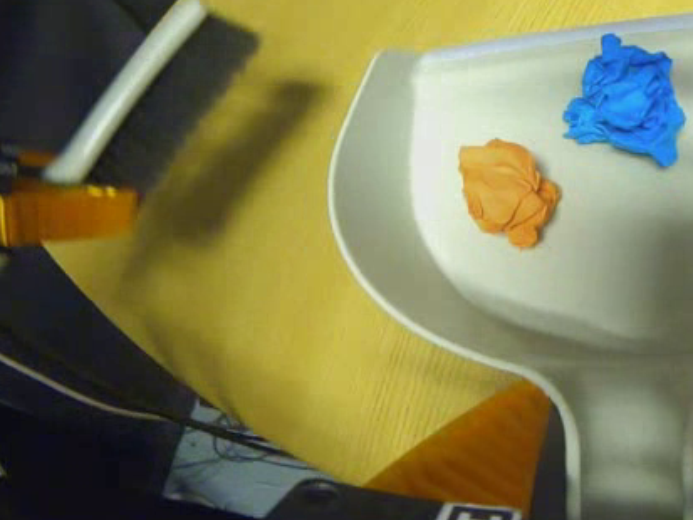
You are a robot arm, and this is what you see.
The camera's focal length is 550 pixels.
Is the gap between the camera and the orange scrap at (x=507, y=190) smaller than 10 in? Yes.
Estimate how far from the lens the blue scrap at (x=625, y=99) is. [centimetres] 14.5 cm.
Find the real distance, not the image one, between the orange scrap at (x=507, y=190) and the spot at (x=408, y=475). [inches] 4.3 in.
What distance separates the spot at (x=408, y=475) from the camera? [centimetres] 10.3 cm.
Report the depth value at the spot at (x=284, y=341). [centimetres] 27.4 cm.
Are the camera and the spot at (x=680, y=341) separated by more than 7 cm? Yes.
